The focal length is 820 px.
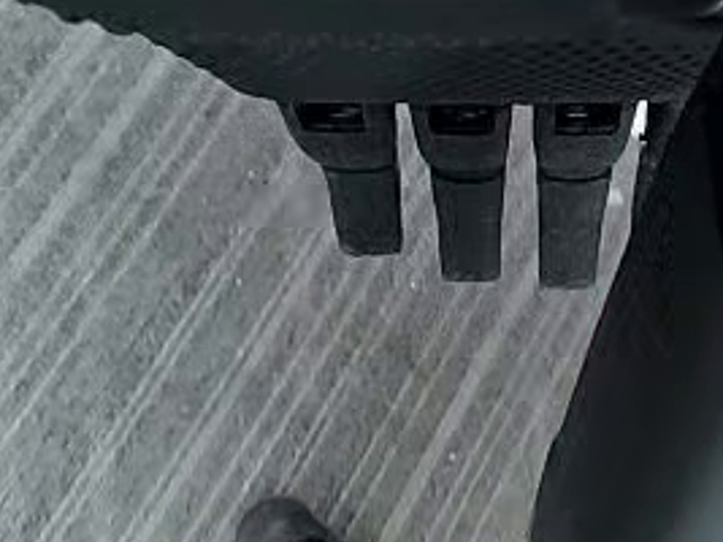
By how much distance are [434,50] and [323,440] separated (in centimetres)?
50.1

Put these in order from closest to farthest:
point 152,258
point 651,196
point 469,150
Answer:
point 651,196
point 469,150
point 152,258

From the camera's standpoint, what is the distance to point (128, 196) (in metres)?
0.575

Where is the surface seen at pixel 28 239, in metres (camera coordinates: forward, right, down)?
(0.570, -0.201, -0.020)

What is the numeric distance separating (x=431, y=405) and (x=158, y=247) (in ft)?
0.686

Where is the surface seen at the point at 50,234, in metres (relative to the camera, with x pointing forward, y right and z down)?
(0.570, -0.189, -0.023)

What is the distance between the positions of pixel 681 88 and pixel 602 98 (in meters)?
0.011

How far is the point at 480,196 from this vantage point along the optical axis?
0.557 ft

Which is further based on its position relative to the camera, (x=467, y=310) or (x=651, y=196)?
(x=467, y=310)

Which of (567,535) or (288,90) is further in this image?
(288,90)

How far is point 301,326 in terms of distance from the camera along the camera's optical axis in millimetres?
578

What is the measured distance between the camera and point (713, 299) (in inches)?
2.36

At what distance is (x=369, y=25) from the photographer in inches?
2.70

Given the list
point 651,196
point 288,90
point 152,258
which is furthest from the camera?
point 152,258

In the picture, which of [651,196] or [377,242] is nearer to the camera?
[651,196]

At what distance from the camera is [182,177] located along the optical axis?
1.899ft

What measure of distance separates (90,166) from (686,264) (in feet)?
1.811

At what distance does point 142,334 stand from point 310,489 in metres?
0.148

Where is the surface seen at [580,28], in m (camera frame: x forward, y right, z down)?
(0.068, 0.019, -0.021)

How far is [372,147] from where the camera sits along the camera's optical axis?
0.147 metres

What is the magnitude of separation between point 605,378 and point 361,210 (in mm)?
106

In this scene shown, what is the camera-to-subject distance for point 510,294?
23.41 inches

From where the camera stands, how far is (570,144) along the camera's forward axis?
14.5 cm
